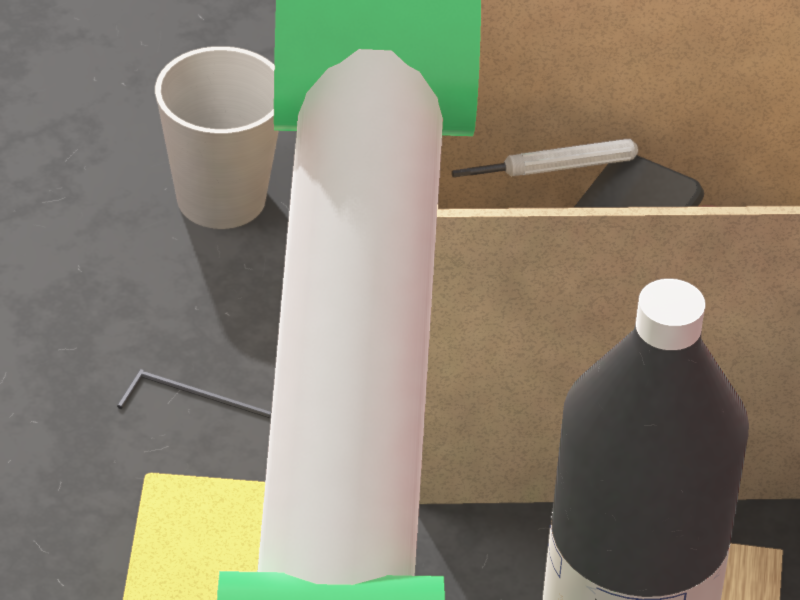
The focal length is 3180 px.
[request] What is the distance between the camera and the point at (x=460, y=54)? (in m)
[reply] approximately 1.02 m
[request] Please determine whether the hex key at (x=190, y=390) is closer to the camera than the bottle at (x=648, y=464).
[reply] nope
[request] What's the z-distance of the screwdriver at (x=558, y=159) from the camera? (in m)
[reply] approximately 1.79 m
